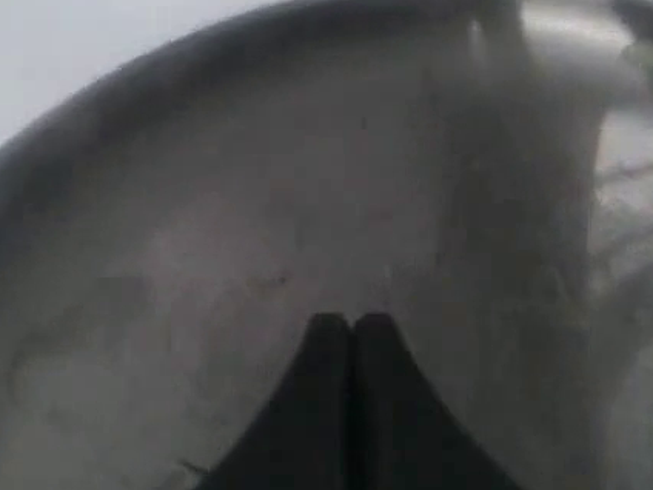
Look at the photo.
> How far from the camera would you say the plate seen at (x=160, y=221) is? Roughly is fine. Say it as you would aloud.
Fifteen centimetres
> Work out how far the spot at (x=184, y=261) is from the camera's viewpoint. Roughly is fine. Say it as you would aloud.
Fifteen centimetres
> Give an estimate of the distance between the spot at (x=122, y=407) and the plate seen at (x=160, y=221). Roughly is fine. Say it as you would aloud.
Four centimetres
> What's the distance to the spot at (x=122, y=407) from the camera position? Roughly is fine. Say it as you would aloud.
Fourteen centimetres
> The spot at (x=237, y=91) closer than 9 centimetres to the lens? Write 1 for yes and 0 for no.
0
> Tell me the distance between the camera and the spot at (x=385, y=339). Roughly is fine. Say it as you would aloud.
Eleven centimetres
